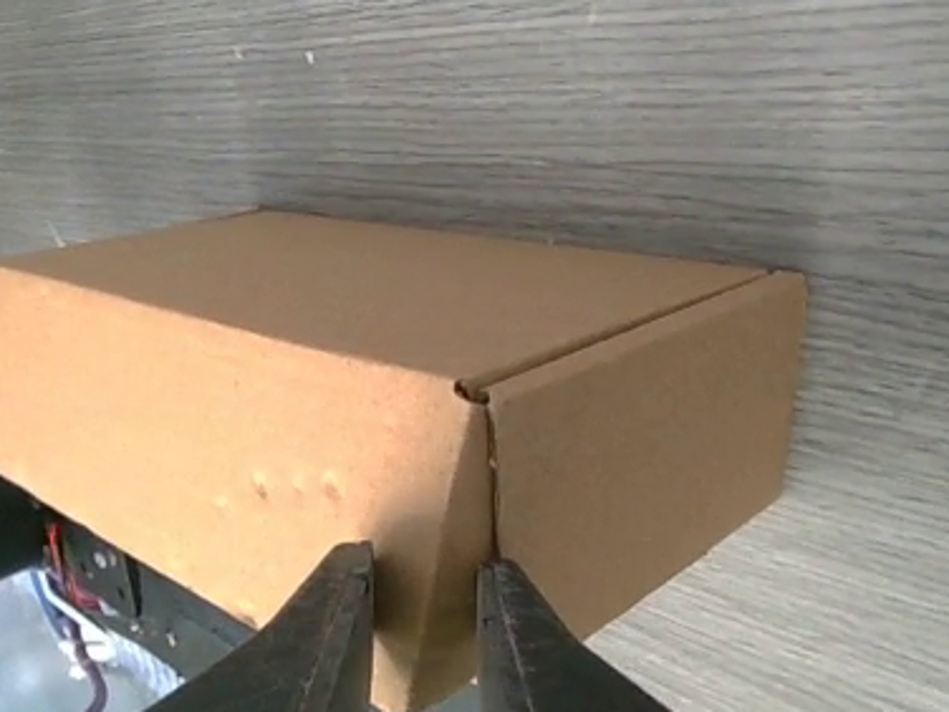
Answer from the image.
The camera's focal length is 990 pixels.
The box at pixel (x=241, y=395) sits 45 millimeters from the gripper's fingertips.
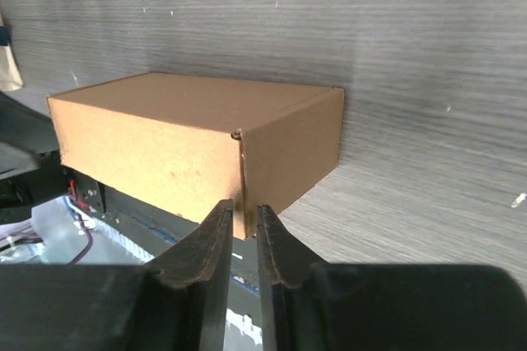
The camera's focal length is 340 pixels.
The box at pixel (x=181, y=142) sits 41 millimeters from the gripper's fingertips.
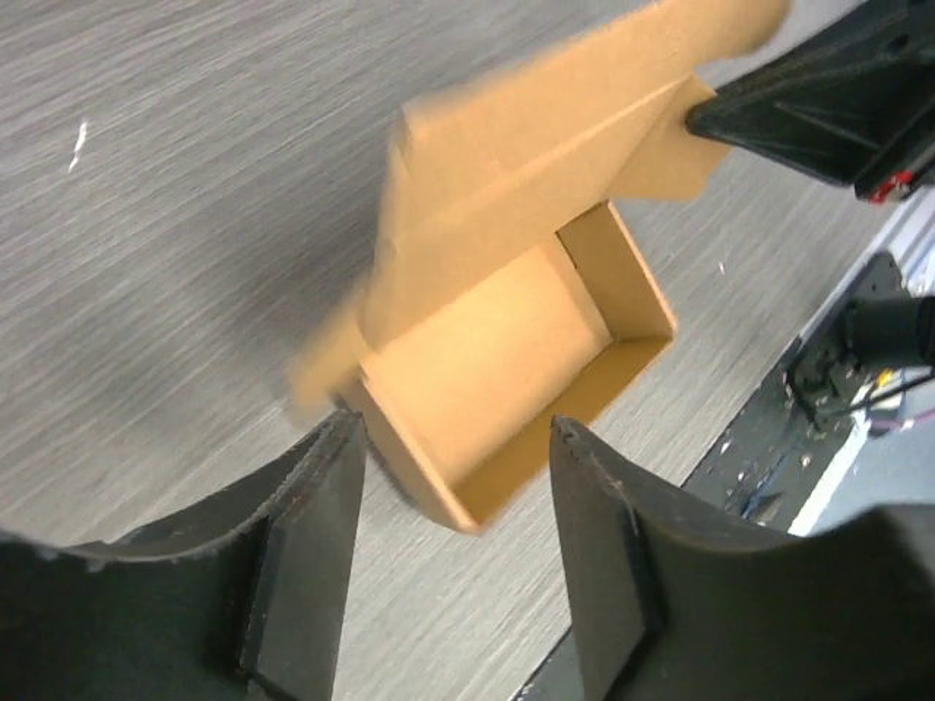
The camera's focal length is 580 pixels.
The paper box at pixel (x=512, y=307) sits 211 millimeters from the gripper's fingertips.
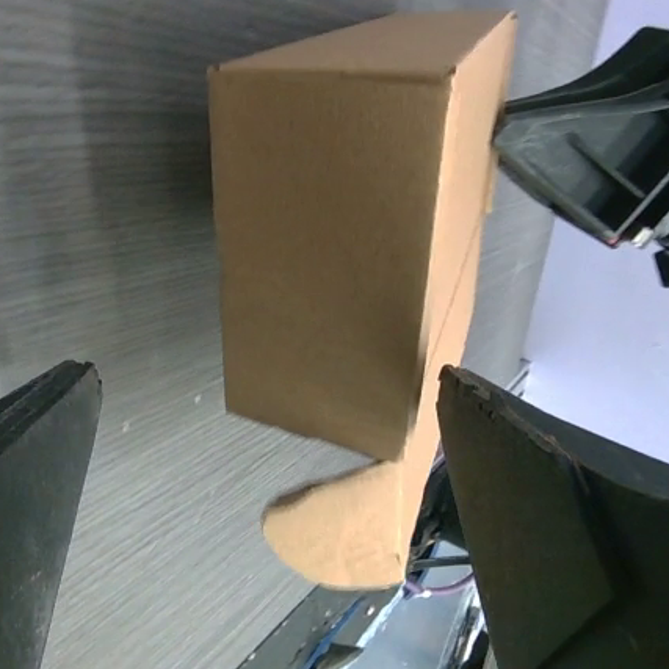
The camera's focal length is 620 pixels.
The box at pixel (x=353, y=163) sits 55 millimeters from the gripper's fingertips.
